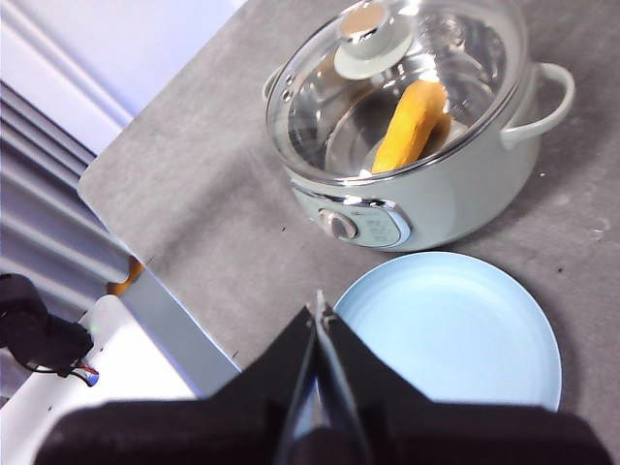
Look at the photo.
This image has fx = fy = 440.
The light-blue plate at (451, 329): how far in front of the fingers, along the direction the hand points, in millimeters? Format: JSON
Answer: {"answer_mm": 212}
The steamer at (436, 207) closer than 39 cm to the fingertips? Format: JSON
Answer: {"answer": true}
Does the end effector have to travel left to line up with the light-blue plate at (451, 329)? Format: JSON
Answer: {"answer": false}
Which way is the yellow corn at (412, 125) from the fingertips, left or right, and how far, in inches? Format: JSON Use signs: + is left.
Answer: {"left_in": -3.6}
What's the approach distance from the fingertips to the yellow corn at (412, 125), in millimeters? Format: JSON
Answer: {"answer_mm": 313}
